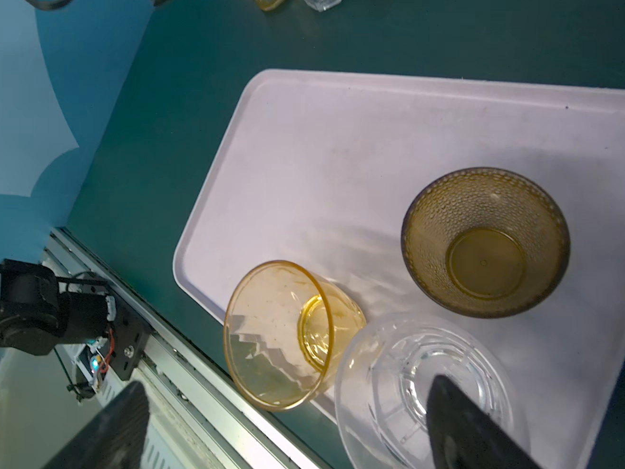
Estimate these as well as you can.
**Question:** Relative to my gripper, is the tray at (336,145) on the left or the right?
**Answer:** right

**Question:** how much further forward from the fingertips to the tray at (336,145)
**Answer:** about 10.1 inches

